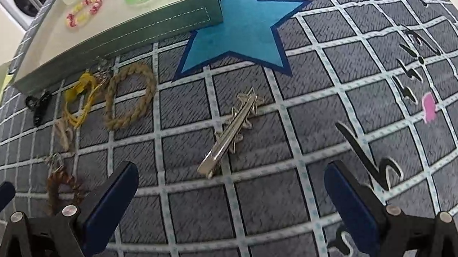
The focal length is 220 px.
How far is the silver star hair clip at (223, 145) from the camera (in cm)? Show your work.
Actual span ≈ 6.2 cm
Edges: (206, 176), (255, 93)
Span in the image = √((255 − 206)² + (176 − 93)²) = 96 px
Distance = focal length × actual span / span in the image = 220 × 6.2 / 96 = 14.2 cm
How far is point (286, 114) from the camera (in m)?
0.14
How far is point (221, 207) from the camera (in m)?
0.12
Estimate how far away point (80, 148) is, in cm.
15.8
